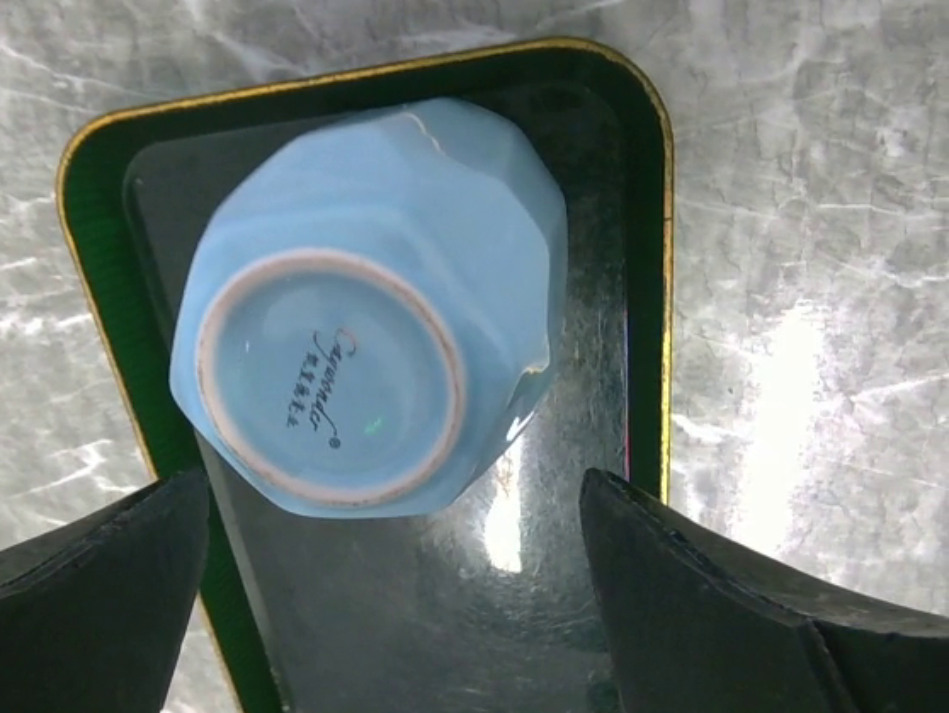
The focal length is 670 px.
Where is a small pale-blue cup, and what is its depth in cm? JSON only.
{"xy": [373, 313], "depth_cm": 10.5}
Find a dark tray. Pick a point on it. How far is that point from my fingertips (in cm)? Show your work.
Where the fingertips would meet: at (393, 488), depth: about 14.9 cm
Dark tray: at (417, 662), depth: about 29.8 cm
Ahead = object depth - fingertip depth = 29.8 - 14.9 = 14.9 cm
Right of the fingertips: about 0.5 cm
Down from the fingertips: about 9.7 cm
Straight-line distance = sqrt(ahead^2 + right^2 + down^2) = sqrt(14.9^2 + 0.5^2 + 9.7^2) = 17.8 cm
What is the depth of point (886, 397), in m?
0.211
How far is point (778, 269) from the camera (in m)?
0.200
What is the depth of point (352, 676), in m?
0.310
